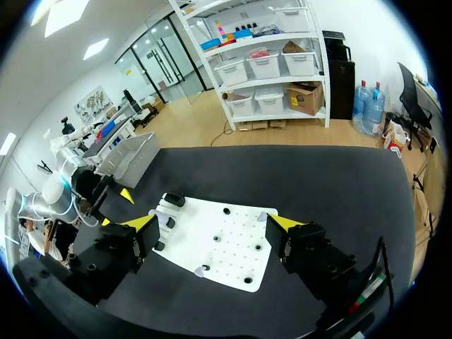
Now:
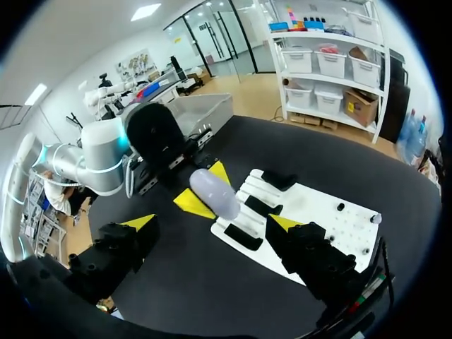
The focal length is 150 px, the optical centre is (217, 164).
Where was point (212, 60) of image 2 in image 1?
[165, 85]
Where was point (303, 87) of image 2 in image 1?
[244, 96]
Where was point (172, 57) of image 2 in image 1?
[125, 91]
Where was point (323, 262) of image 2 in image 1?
on the gripper
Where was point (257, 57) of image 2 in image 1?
[203, 75]
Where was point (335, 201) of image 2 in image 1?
[223, 207]
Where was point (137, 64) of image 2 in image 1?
[94, 103]
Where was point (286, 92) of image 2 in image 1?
[228, 105]
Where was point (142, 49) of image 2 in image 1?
[97, 87]
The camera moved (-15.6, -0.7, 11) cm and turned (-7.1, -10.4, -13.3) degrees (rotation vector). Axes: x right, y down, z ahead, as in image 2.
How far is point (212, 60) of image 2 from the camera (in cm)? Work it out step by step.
In image 1: (165, 85)
Lens distortion: too large to triangulate
Depth: about 343.0 cm
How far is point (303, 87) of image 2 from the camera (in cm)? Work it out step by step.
In image 1: (244, 96)
Lens distortion: too large to triangulate
Depth: about 124.5 cm
